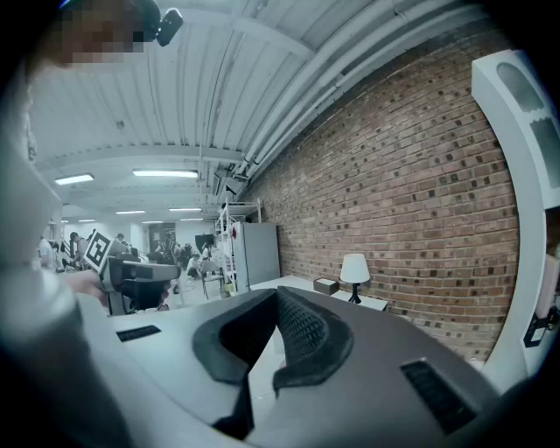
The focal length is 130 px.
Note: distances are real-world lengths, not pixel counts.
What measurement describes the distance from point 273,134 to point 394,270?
1.801m

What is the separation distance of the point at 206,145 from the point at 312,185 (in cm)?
191.2

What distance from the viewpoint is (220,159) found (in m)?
2.066

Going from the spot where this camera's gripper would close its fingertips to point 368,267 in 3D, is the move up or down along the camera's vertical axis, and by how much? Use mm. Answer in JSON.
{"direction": "down", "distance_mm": 294}

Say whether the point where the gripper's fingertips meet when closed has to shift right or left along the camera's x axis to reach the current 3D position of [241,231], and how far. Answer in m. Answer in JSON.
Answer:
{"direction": "left", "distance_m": 0.474}

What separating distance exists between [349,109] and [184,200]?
4.843 metres

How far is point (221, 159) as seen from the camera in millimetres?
2085

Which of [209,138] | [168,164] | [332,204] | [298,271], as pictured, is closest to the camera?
[332,204]

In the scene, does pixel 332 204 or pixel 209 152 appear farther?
pixel 209 152

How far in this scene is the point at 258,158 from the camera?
6.307 ft

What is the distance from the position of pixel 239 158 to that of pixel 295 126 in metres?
1.282

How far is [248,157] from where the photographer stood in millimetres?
1849

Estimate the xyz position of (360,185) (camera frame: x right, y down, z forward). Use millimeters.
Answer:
(631, -286, 921)

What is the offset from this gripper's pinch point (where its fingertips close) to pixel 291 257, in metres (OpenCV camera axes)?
(0.175, 0.421, 1.601)

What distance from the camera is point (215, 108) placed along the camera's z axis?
1.287 m

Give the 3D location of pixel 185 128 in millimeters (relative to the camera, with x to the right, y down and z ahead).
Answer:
(-1353, -1362, 1454)

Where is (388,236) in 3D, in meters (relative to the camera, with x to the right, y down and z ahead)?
(0.747, 0.102, 0.749)

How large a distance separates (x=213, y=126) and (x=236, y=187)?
1.656 meters

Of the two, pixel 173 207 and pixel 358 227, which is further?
pixel 173 207

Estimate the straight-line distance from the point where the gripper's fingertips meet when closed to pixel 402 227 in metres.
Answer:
0.979

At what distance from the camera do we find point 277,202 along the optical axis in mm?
1978

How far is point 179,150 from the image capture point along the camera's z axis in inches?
66.88

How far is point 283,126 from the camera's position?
1304 mm

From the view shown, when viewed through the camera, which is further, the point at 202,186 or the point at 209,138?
the point at 202,186

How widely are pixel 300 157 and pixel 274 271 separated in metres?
1.532

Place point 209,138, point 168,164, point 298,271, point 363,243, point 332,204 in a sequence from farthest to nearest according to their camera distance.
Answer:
point 168,164
point 209,138
point 298,271
point 332,204
point 363,243

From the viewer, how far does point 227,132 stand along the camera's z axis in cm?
175.8
